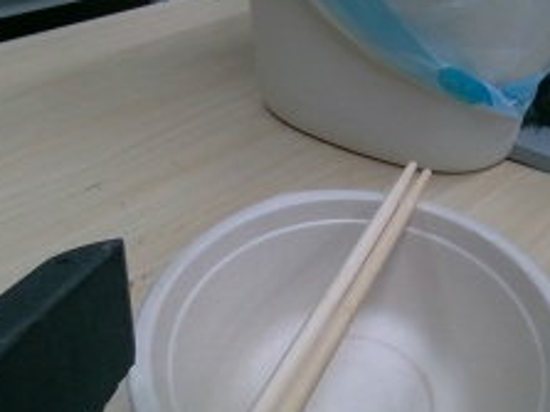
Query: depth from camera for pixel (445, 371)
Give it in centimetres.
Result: Looks like 18.9 centimetres.
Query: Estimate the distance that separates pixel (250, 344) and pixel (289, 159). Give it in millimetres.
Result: About 142 millimetres apart.
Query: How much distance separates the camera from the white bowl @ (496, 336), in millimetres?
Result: Estimated at 174 millimetres.
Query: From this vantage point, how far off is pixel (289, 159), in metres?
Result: Looks like 0.317 metres.
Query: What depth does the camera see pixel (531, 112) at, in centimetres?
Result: Somewhere near 31.0 centimetres.
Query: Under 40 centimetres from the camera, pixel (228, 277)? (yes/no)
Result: yes
